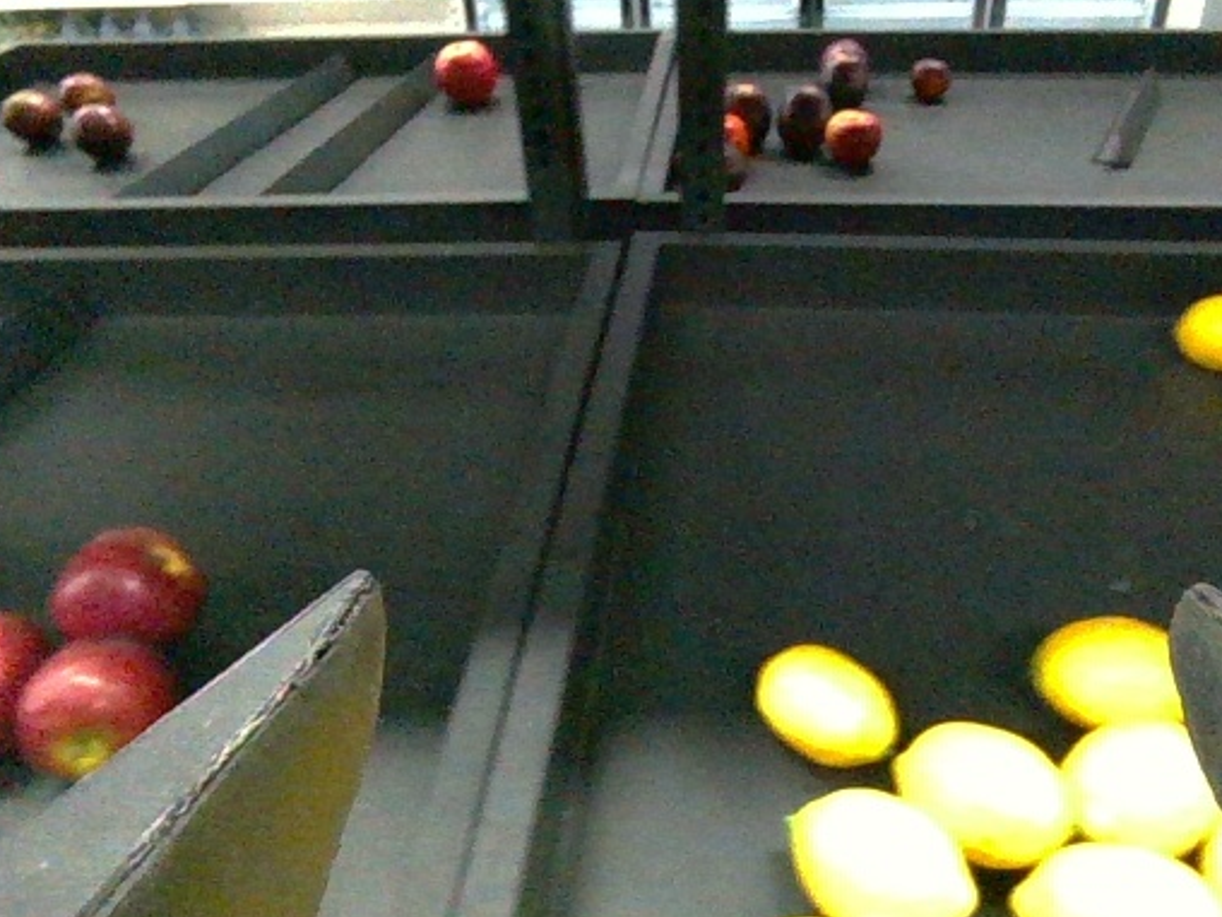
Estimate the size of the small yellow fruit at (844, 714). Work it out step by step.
Physical size: about 8.0 cm
Opposite edges: (762, 674), (895, 740)
Size in pixels = sqrt((895 - 762)^2 + (740 - 674)^2) = 148 px
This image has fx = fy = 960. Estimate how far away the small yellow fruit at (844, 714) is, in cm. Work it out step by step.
Distance from the camera = focal length * physical size / size in pixels = 960 * 8.0 / 148 = 51.9 cm
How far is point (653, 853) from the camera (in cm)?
48.5
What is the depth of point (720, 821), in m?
0.497
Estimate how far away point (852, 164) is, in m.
1.165
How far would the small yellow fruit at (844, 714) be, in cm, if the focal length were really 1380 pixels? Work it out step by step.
Distance from the camera = focal length * physical size / size in pixels = 1380 * 8.0 / 148 = 74.6 cm
